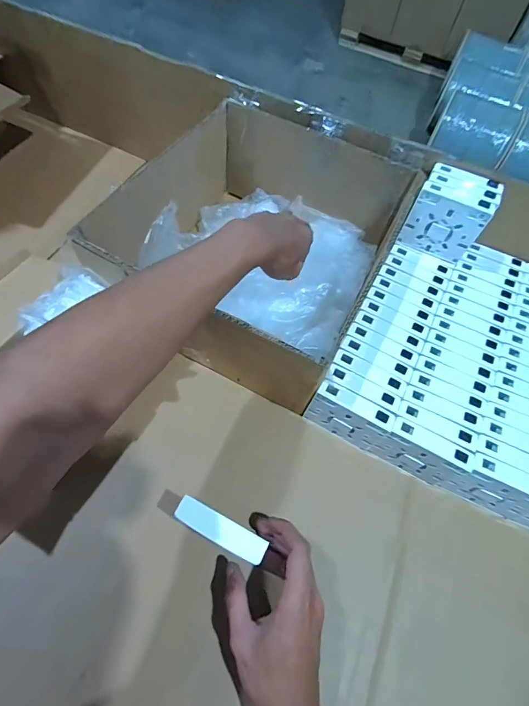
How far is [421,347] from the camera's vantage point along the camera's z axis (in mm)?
440

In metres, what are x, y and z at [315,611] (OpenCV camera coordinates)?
(0.043, 0.218, 0.324)

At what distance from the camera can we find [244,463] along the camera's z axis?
44.5 centimetres

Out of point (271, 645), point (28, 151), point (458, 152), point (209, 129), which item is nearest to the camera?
point (271, 645)

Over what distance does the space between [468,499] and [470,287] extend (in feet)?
0.859

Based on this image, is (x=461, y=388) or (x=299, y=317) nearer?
(x=461, y=388)

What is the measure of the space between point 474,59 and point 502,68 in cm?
15.9

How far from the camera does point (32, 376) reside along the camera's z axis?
19.2cm

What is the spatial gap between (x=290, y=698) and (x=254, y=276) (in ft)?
1.414

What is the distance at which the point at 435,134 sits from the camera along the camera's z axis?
1821 mm

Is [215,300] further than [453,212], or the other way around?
[453,212]

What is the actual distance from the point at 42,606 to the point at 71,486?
108 mm

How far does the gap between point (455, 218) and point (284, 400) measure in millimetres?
307

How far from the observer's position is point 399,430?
1.288 feet

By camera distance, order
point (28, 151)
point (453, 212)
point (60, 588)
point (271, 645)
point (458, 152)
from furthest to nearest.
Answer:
point (458, 152) → point (28, 151) → point (453, 212) → point (60, 588) → point (271, 645)

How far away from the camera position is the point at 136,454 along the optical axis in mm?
434

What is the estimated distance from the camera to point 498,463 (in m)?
0.383

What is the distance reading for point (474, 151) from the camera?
176.6 centimetres

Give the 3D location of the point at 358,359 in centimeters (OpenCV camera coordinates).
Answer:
(10.7, 0.7, 42.7)

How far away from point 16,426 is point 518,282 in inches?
22.50

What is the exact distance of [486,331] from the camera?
460mm

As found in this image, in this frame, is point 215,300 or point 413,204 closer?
point 215,300

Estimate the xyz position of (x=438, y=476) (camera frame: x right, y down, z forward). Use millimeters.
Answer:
(192, 136, 418)
